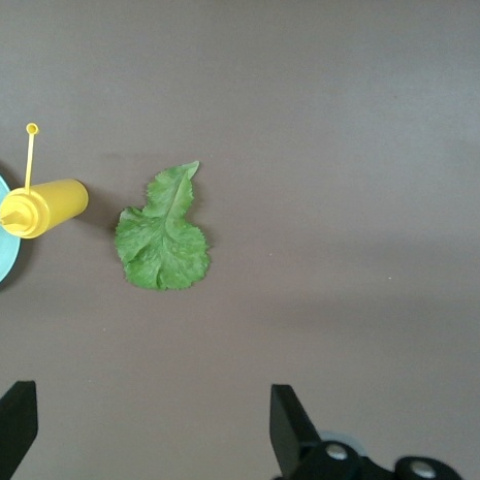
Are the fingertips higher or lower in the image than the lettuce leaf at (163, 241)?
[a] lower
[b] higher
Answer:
[a]
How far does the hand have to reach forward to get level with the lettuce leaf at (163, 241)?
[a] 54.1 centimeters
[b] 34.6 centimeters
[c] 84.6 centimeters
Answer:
[b]
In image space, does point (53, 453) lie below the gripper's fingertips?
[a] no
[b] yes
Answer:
[b]
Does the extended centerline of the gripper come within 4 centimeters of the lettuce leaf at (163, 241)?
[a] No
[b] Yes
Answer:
[b]
